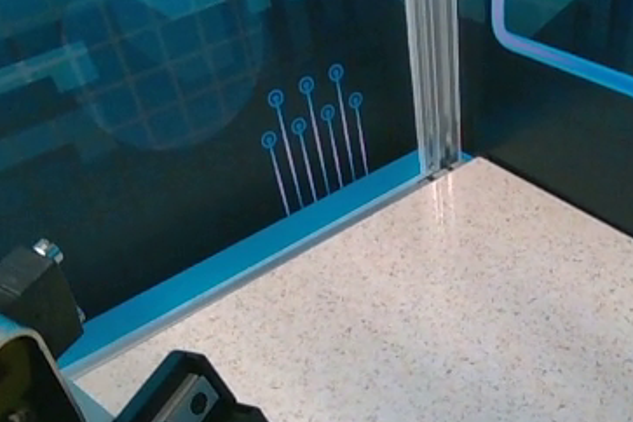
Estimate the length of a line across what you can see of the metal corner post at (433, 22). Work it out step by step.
Real size ≈ 5.3 cm
Opposite edges: (408, 25), (457, 21)
Size in the image = sqrt((457 - 408)^2 + (25 - 21)^2) = 49 px
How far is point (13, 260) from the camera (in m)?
0.125
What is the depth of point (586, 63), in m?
0.625
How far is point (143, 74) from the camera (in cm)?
59.2
